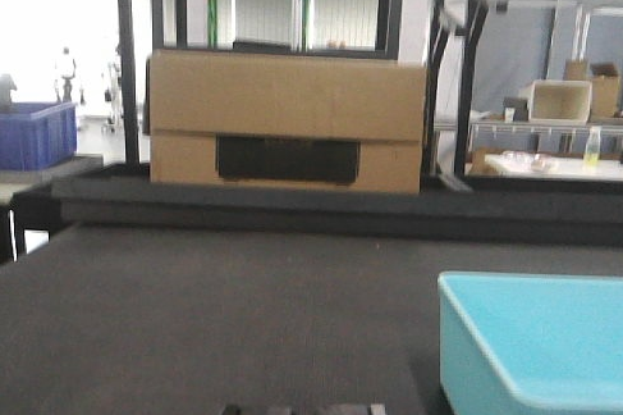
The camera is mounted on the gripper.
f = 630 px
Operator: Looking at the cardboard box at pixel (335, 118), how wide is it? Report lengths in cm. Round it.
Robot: 22 cm
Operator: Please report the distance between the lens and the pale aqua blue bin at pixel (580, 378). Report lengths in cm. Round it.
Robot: 57 cm
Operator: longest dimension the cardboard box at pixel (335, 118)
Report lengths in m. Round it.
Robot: 0.47 m
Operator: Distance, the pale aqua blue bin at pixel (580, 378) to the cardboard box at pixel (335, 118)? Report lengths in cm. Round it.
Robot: 65 cm
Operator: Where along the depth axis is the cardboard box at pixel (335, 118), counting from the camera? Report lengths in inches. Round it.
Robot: 43 in
